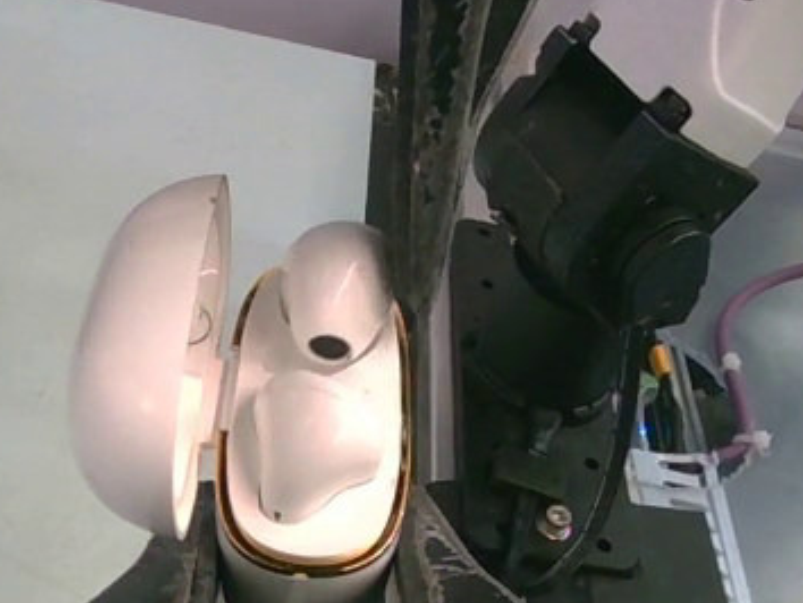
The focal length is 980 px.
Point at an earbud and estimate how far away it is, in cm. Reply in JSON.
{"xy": [332, 266], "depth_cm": 12.1}
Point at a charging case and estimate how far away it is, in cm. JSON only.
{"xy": [291, 413], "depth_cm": 11.1}
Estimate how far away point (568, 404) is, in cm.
39.8
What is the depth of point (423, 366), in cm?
44.3
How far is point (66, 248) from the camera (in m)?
0.438
